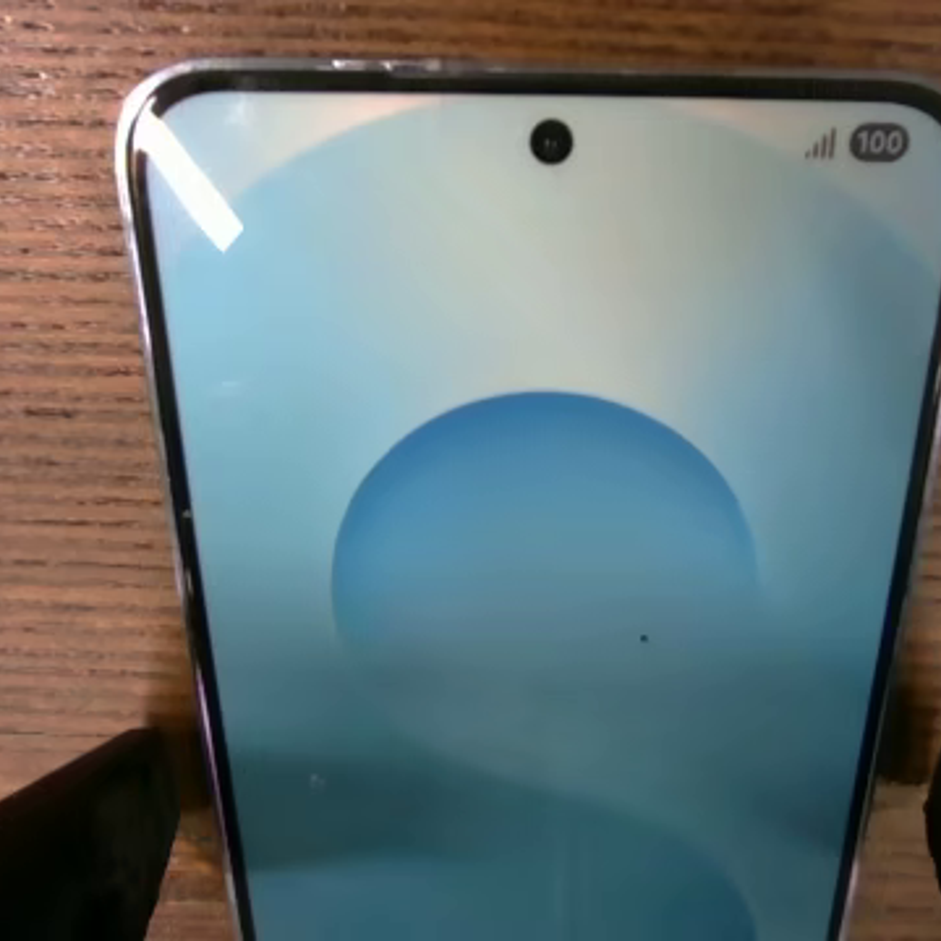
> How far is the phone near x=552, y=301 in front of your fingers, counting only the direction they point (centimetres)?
0.6 centimetres
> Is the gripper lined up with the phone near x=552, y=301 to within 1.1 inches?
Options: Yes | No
No
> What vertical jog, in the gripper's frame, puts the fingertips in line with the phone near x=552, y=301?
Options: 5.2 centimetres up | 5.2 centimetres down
5.2 centimetres up
